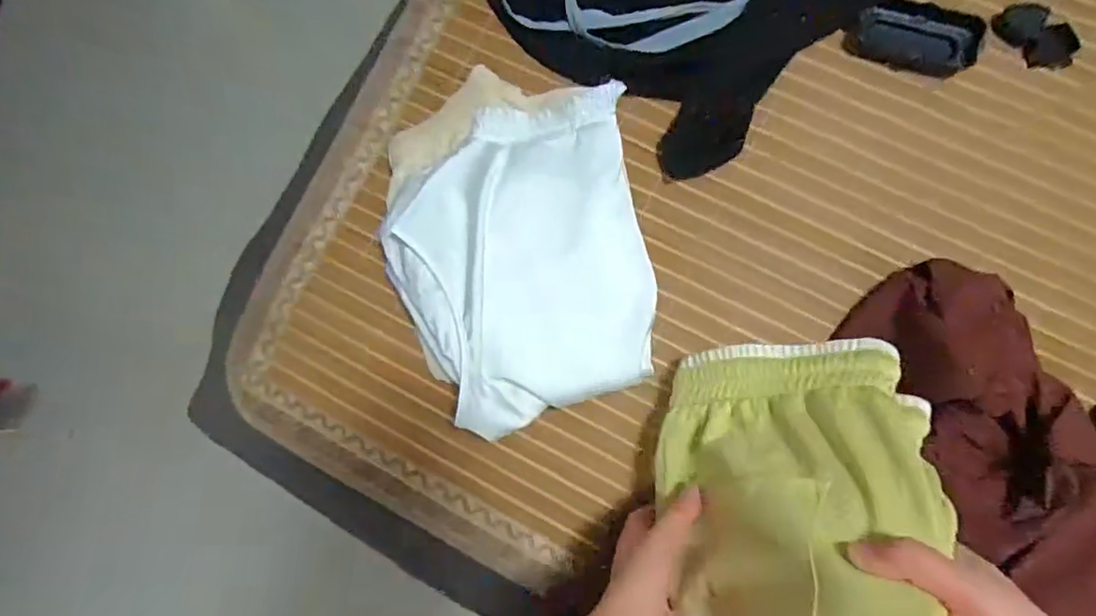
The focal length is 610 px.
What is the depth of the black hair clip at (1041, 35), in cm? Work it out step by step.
Endpoints: (1008, 6), (1068, 66)
True span ~ 7.9 cm
Span in pixels = sqrt((1068 - 1008)**2 + (66 - 6)**2) = 85 px
Depth = focal length * true span / span in pixels = 610 * 7.9 / 85 = 56.7 cm
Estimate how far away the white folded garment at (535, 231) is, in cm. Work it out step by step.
Endpoints: (484, 65), (486, 441)
True span ~ 35.7 cm
Span in pixels = sqrt((486 - 484)**2 + (441 - 65)**2) = 376 px
Depth = focal length * true span / span in pixels = 610 * 35.7 / 376 = 57.9 cm
